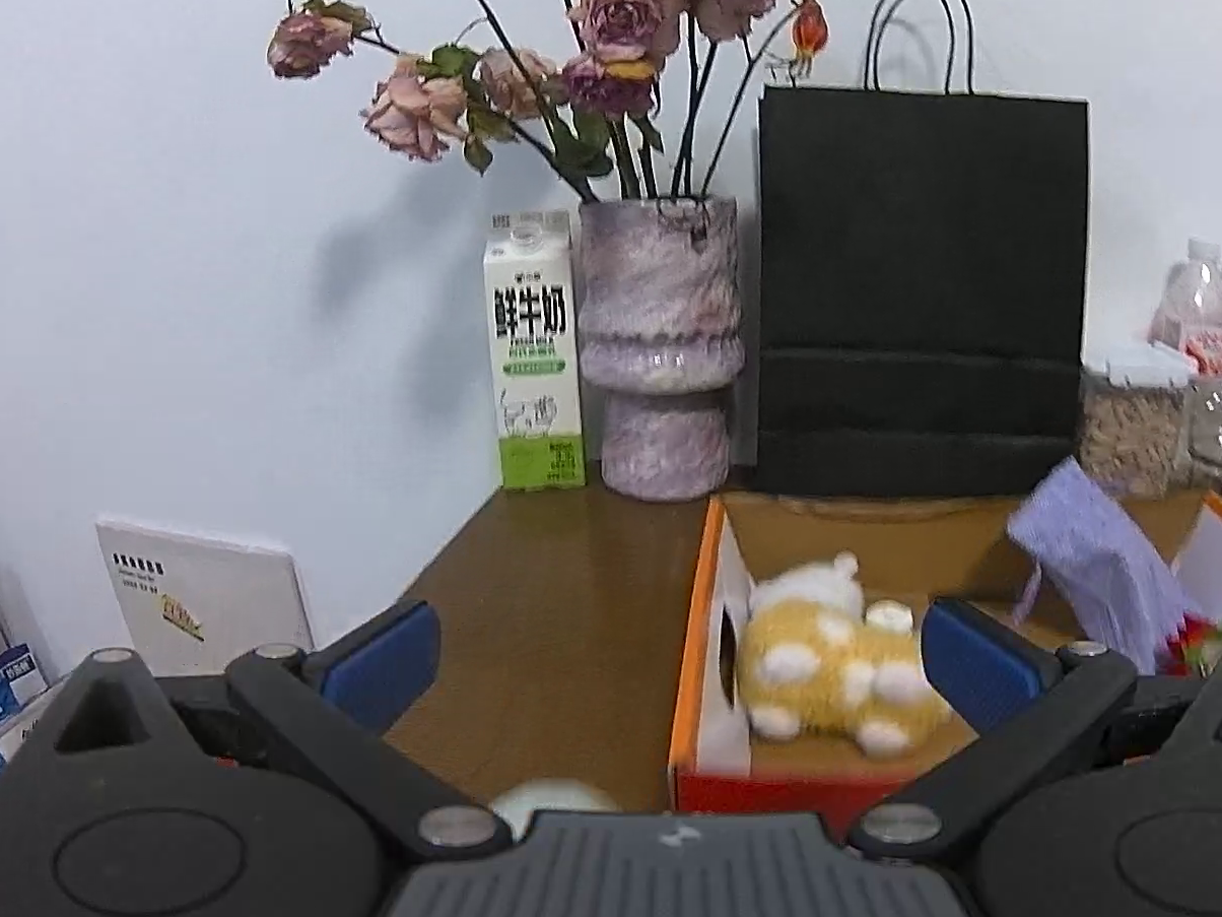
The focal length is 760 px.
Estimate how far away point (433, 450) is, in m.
0.776
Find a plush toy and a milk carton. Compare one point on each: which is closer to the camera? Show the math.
Plush toy: at (815, 670), depth ≈ 31.9 cm
Milk carton: at (527, 253), depth ≈ 59.9 cm
Comparison: 31.9 < 59.9
Answer: plush toy
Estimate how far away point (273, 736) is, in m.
0.074
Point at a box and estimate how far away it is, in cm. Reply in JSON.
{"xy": [950, 546], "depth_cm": 43.8}
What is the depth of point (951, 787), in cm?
6.5
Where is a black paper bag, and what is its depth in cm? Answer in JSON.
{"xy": [922, 225], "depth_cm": 53.3}
